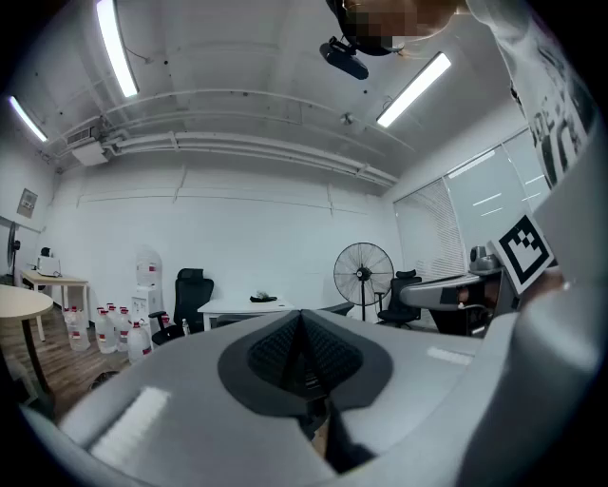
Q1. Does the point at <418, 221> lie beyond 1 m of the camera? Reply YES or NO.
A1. YES

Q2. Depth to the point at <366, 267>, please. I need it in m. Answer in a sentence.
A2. It's 1.68 m away.

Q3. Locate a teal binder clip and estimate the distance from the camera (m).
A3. I don't see a teal binder clip.

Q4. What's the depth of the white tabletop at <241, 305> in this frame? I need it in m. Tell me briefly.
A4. About 1.31 m.

